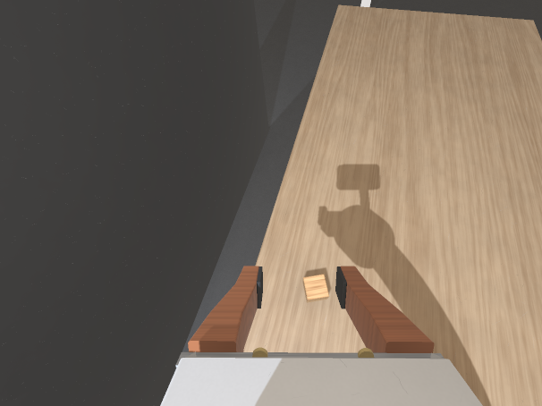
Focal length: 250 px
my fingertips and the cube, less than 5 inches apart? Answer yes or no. no
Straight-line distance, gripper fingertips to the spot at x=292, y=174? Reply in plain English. About 17.3 inches from the spot at x=292, y=174.
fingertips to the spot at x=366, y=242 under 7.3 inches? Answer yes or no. no
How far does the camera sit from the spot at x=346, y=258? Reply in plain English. Looks like 18.6 inches.
